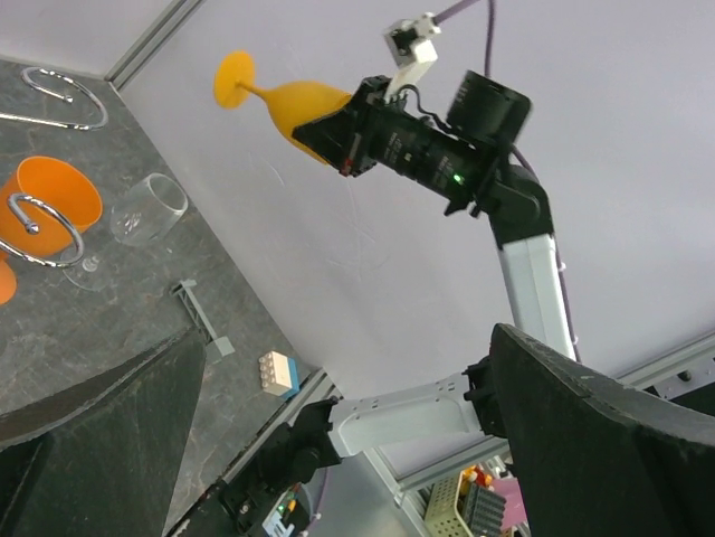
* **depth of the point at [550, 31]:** 76 cm
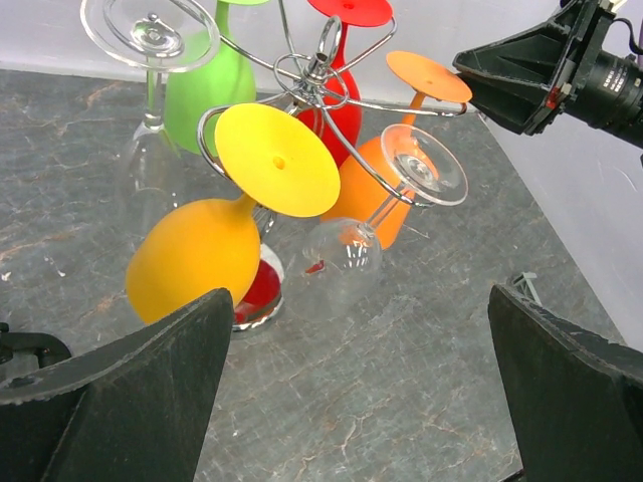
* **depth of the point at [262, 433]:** 48 cm
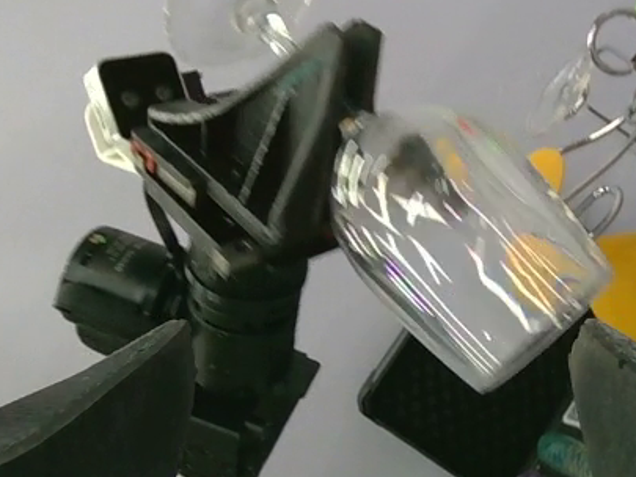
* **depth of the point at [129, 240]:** 37 cm
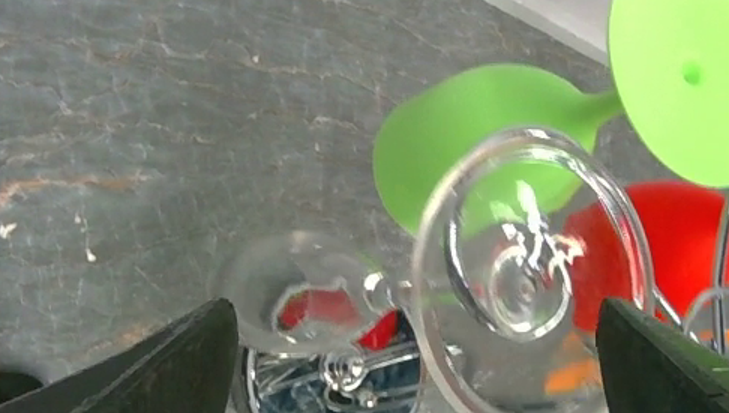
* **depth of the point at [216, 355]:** 14 cm
